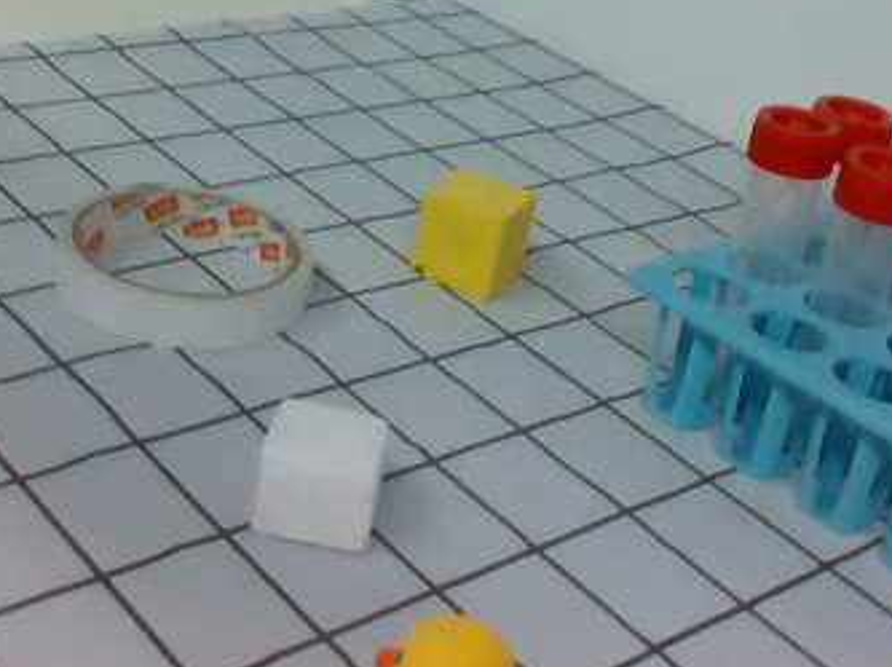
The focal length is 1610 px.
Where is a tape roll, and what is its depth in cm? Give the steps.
Position in the image: (121, 271)
Edges: (60, 251), (312, 283)
Apparent span = sqrt((312 - 60)^2 + (283 - 251)^2) = 254 px
Real span ≈ 8.9 cm
Depth = focal length * real span / apparent span = 1610 * 8.9 / 254 = 56.4 cm
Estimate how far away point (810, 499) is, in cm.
52.4
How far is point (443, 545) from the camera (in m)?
0.476
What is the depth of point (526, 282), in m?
0.640
